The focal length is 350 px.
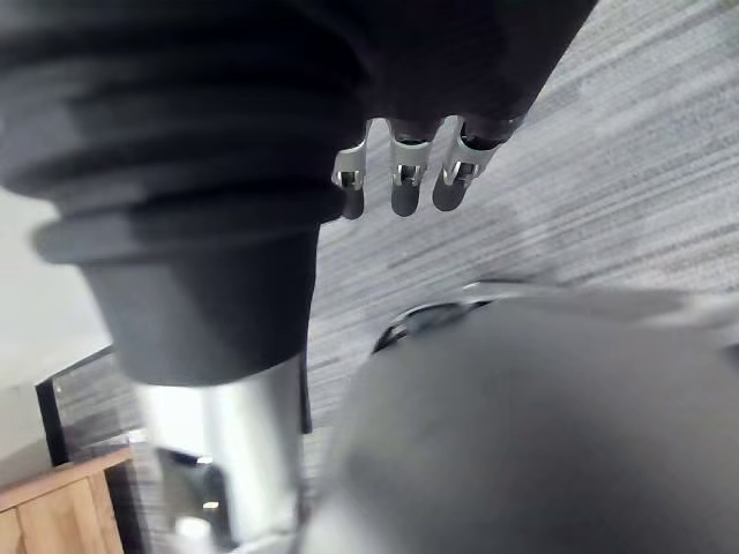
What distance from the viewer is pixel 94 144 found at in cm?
4.6

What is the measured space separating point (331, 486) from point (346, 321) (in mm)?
566

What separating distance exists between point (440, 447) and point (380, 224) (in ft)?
1.827

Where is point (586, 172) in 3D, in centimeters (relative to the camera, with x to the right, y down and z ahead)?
(33.3, -17.3, 51.7)

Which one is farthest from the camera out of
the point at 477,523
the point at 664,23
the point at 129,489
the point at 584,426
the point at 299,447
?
the point at 129,489

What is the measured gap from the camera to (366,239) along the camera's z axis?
0.680 metres

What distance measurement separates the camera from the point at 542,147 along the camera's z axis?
0.542 metres

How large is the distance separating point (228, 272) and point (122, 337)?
23 millimetres

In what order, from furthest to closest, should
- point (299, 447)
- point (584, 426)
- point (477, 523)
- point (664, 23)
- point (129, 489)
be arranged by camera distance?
1. point (129, 489)
2. point (664, 23)
3. point (584, 426)
4. point (477, 523)
5. point (299, 447)

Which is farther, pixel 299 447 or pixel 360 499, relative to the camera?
pixel 360 499

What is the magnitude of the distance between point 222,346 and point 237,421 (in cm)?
1.6

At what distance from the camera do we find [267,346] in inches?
2.56

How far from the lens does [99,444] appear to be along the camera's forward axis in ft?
3.552

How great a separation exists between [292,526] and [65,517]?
46.26 inches

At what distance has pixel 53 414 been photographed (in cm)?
118.0

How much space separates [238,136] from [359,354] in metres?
0.657

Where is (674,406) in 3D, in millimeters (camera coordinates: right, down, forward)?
(133, 49, 147)

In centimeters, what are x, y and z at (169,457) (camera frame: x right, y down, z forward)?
(-3.6, 3.2, 6.7)

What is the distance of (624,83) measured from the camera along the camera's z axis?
0.495 meters

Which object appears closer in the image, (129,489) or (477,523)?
(477,523)

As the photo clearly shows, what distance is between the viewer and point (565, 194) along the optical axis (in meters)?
0.529

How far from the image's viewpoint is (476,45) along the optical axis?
3.44 inches
